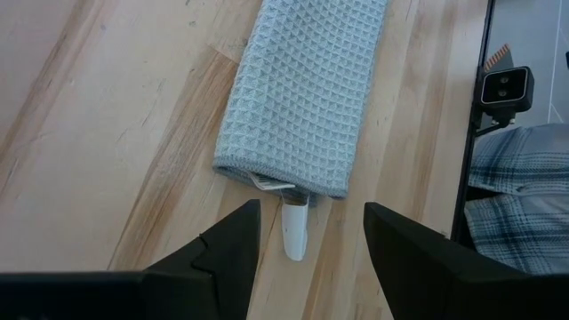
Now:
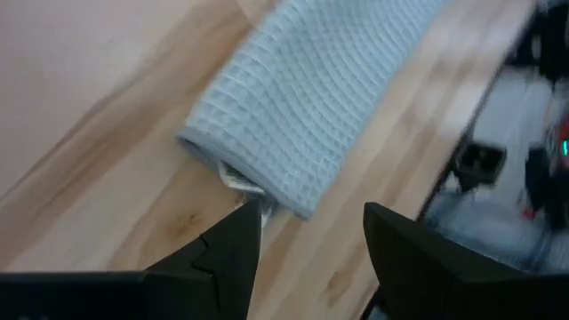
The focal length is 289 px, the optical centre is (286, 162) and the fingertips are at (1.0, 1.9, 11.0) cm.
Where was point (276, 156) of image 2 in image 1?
[294, 154]
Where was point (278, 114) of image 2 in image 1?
[283, 121]
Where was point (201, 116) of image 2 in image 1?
[223, 145]
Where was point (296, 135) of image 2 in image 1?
[306, 132]
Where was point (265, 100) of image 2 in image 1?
[267, 114]
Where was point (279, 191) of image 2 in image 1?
[308, 182]
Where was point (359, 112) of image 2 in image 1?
[355, 93]
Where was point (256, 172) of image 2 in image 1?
[282, 172]
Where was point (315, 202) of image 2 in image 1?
[344, 181]
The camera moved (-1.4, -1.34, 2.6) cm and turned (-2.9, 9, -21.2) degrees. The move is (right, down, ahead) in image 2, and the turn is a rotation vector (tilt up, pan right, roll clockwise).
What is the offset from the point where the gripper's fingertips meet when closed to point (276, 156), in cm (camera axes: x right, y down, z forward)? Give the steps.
Same point in image 1: (294, 154)
Lens distortion: small
With the camera's turn undone = (294, 154) rotated by (2.9, -9, 21.2) degrees = (254, 135)
Parallax in x = 254 - 276 = -22 px
Pixels from centre = 254 - 286 = -32 px
Depth = (focal length × move right - pixels from centre × move ahead) / parallax = (289 × (-1.4) - (-32) × 2.6) / (-22) = (-404.6 - (-83.2)) / (-22) = -321.4 / (-22) = 14.6 cm
Right of the camera = (x - centre x) × depth / focal length = (276 - 286) × 14.6 / 289 = -0.5 cm
Down from the camera = (y - centre y) × depth / focal length = (156 - 162) × 14.6 / 289 = -0.3 cm
Offset = (right, down, depth) - fingertips = (-0.5, -0.3, 14.6) - (1.0, 1.9, 11.0) = (-1.5, -2.2, 3.6) cm
Would closing now pinch that exact spot? no
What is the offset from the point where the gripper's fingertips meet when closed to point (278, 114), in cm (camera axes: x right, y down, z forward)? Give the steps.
Same point in image 1: (283, 121)
Lens distortion: small
With the camera's turn undone = (283, 121) rotated by (2.9, -9, 21.2) degrees = (256, 99)
Parallax in x = 256 - 278 = -22 px
Pixels from centre = 256 - 286 = -30 px
Depth = (focal length × move right - pixels from centre × move ahead) / parallax = (289 × (-1.4) - (-30) × 2.6) / (-22) = (-404.6 - (-78)) / (-22) = -326.6 / (-22) = 14.8 cm
Right of the camera = (x - centre x) × depth / focal length = (278 - 286) × 14.8 / 289 = -0.4 cm
Down from the camera = (y - centre y) × depth / focal length = (114 - 162) × 14.8 / 289 = -2.5 cm
Offset = (right, down, depth) - fingertips = (-0.4, -2.5, 14.8) - (1.0, 1.9, 11.0) = (-1.4, -4.4, 3.8) cm
Would closing now pinch that exact spot? no
